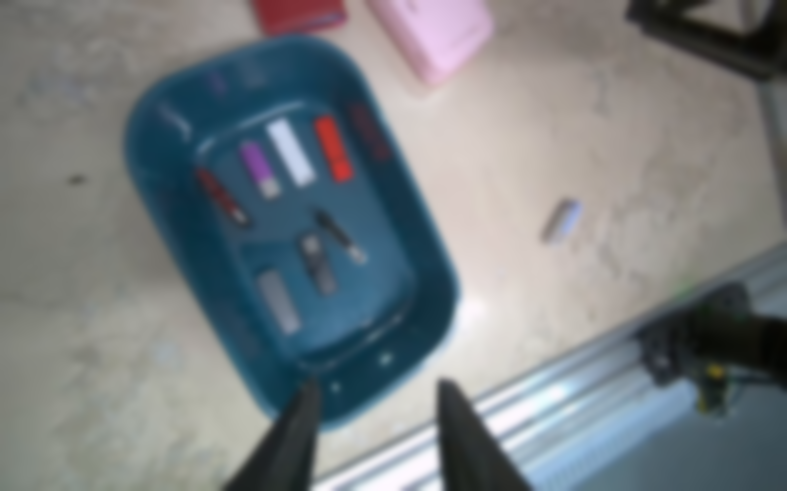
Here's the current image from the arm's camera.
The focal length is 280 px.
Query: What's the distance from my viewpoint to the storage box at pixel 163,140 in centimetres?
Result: Roughly 19 cm.
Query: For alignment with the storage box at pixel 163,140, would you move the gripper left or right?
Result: Going by the photo, left.
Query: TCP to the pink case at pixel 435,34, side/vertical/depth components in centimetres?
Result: I'd say 5 cm right, 13 cm up and 25 cm forward.
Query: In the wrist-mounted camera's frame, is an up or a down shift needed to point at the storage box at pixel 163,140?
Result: Looks like up.
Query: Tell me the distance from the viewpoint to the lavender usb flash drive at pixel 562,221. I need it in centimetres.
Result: About 31 cm.
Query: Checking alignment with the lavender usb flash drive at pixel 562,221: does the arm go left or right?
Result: right
